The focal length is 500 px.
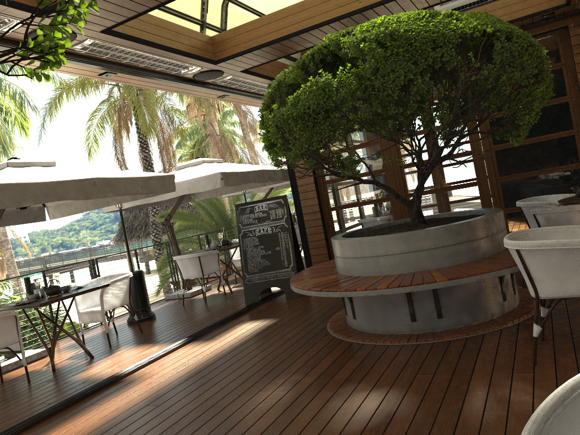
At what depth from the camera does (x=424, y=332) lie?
410 cm

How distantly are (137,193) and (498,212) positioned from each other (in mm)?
3656

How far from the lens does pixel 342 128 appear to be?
568 centimetres

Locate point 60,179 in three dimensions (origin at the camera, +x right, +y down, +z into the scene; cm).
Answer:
(-212, -27, 465)

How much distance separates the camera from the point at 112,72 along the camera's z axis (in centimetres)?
535

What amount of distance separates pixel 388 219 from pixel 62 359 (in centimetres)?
490

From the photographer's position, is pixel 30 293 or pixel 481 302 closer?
pixel 481 302

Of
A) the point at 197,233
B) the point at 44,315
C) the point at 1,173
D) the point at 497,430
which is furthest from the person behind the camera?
the point at 197,233

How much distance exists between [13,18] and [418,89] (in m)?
2.99

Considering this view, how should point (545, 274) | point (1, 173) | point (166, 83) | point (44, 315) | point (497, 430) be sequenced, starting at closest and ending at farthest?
point (497, 430)
point (545, 274)
point (1, 173)
point (44, 315)
point (166, 83)

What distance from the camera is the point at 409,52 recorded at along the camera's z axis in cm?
349

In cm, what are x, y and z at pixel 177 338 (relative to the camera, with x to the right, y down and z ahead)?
(-127, 147, 565)

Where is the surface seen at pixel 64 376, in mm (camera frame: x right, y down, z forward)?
(-2209, 1658, 4927)

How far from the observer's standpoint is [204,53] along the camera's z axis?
5.51 m

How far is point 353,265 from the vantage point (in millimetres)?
4436

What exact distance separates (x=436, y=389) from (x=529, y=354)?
75 centimetres

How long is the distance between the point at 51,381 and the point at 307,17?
14.5 ft

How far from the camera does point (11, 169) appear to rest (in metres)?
5.02

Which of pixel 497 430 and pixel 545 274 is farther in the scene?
pixel 545 274

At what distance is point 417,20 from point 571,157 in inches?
162

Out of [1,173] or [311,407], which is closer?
[311,407]

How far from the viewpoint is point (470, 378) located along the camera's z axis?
3.09m

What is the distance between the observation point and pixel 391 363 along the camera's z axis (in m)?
3.59
